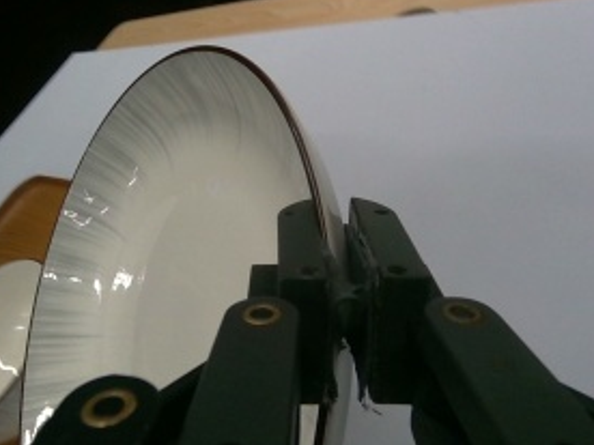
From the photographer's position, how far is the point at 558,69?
29.9cm

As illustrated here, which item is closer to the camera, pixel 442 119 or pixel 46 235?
pixel 442 119

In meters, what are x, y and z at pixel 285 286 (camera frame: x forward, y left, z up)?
(0.077, 0.002, -0.011)

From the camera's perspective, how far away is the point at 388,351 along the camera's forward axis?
0.254 feet

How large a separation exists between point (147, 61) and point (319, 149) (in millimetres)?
342

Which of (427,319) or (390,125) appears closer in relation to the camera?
(427,319)

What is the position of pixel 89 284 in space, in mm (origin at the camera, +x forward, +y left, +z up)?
(214, 95, -29)

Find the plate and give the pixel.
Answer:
(186, 246)

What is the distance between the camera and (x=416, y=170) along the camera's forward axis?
30.4cm

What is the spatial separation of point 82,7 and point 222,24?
2.851 feet

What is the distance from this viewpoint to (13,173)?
567mm

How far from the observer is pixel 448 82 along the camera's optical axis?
335mm

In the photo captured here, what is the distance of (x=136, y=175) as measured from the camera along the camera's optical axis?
210 millimetres

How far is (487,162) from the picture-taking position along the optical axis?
0.283 meters

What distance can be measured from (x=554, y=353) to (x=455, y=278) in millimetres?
58

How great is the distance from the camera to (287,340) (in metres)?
0.065

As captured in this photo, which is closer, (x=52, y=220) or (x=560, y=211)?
(x=560, y=211)

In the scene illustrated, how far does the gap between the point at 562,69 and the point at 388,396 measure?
0.297 m
